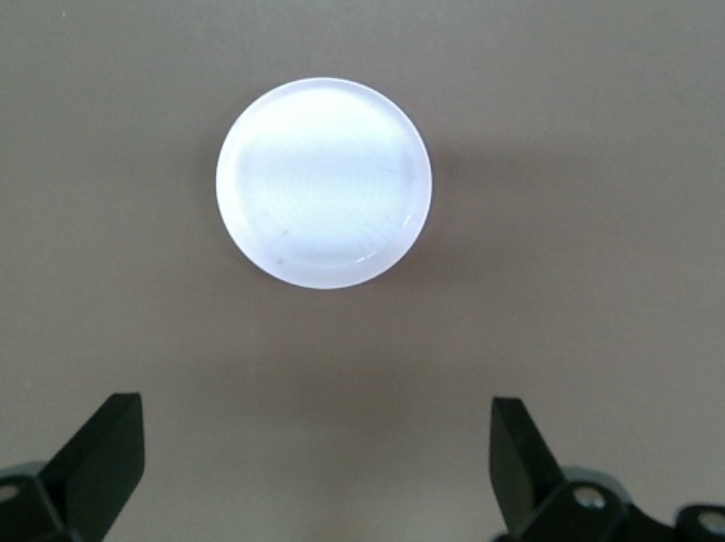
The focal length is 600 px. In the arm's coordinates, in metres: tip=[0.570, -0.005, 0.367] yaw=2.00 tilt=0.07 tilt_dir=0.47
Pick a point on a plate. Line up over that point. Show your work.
Plate: at (324, 170)
Where the gripper would land: (343, 184)
Gap right in the picture ≈ -0.016 m
Gap up in the picture ≈ 0.013 m
Picture right, in the arm's axes = (cos(yaw), sin(yaw)) = (cos(2.00), sin(2.00)) = (-0.416, 0.909)
Picture up, in the arm's axes = (-sin(yaw), cos(yaw)) = (-0.909, -0.416)
Move = gap right × picture right + gap up × picture up = -0.016 × (-0.416, 0.909) + 0.013 × (-0.909, -0.416) = (-0.005, -0.020) m
Goal = tip + move = (0.570, -0.005) + (-0.005, -0.020) = (0.565, -0.025) m
Distance to move = √((-0.005)² + (-0.020)²) = 0.021 m
Lined up before moving (within 0.02 m)? 0.021 ≥ 0.02, so no
